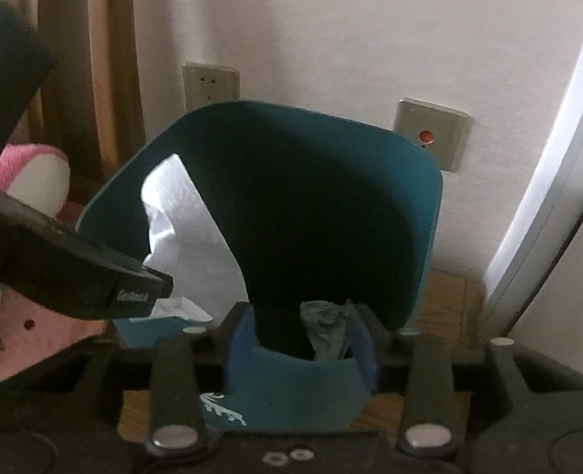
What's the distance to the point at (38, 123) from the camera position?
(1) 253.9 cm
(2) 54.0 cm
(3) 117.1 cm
(2) 54.0 cm

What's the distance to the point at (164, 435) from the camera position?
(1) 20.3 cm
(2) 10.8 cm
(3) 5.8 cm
(3) 5.8 cm

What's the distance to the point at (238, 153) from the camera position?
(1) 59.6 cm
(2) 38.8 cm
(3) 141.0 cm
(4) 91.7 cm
(2) 38.8 cm

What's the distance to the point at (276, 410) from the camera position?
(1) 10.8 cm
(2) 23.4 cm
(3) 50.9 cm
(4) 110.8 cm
(2) 23.4 cm

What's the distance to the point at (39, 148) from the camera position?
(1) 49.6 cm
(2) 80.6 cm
(1) 49.6 cm

